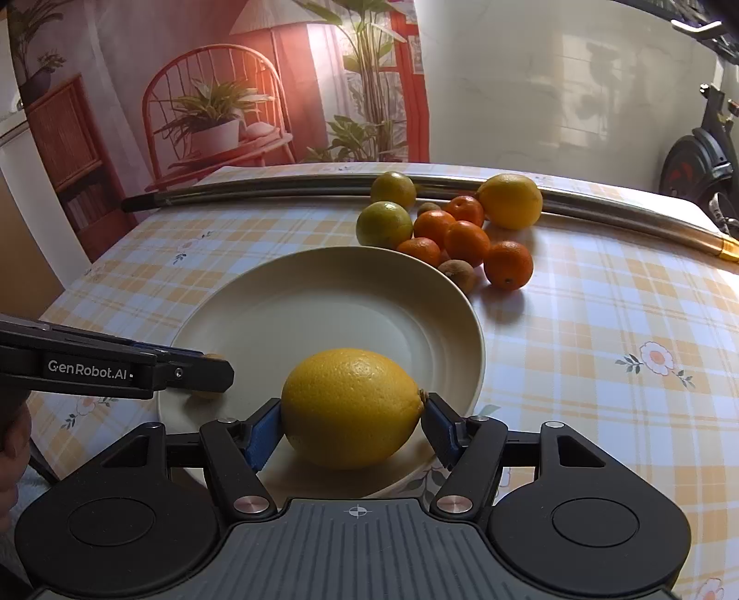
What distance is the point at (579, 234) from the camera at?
Around 288 millimeters.
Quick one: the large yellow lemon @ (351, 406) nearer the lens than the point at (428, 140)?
yes
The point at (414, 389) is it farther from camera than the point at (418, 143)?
no
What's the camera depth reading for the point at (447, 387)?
Its depth is about 187 millimeters.
